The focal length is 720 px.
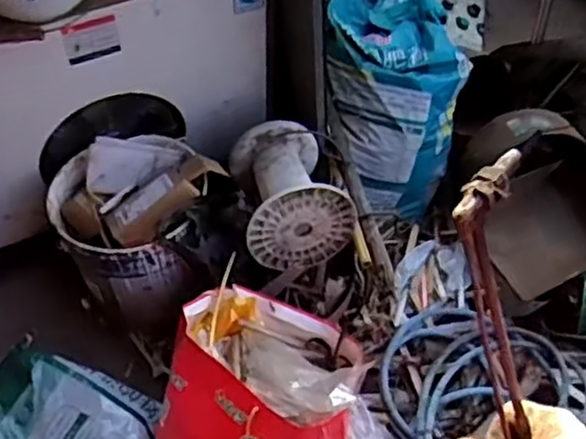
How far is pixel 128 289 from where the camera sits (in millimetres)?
1459

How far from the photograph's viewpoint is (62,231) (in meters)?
1.416

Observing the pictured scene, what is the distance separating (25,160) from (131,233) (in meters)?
0.268

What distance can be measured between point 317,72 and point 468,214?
1061 mm

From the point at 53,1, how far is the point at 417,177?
857 millimetres

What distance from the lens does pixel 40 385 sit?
139.4 cm

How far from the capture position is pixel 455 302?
1599 mm

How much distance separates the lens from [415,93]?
155.8 centimetres

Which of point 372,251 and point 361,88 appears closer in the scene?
point 372,251

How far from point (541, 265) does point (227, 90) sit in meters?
0.912

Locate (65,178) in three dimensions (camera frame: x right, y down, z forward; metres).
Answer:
(-0.449, -0.081, 1.449)

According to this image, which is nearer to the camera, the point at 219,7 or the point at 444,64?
the point at 219,7

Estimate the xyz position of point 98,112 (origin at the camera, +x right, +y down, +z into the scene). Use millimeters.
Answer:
(-389, -215, 1462)

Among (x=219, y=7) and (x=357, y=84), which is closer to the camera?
(x=219, y=7)

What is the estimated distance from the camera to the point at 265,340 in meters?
1.297

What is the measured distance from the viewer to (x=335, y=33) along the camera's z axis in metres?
1.680

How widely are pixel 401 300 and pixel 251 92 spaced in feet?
1.876

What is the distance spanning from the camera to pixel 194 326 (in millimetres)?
1257

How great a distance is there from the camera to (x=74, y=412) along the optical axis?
1.373 m

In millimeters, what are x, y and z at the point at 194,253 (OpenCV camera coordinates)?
(-185, 64, 1362)

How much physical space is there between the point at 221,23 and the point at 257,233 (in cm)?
42.1
